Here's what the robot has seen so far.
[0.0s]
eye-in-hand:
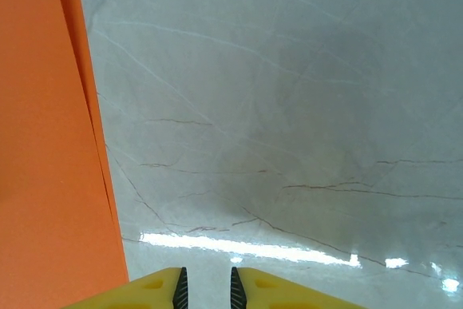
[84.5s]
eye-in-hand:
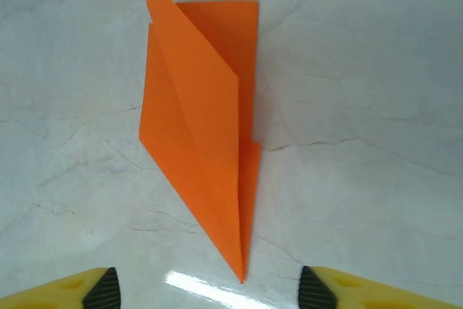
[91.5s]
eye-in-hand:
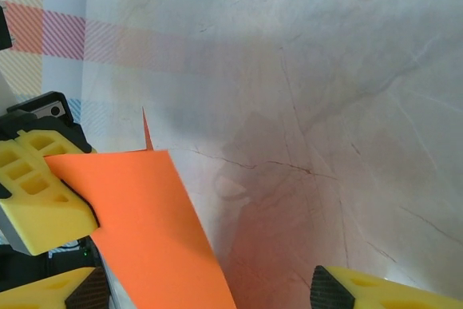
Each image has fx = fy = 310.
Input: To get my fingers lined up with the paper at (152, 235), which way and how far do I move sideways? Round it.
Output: 0.02 m left
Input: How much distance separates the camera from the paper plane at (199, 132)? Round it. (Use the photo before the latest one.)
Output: 0.20 m
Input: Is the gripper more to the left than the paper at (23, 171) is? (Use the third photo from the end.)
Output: No
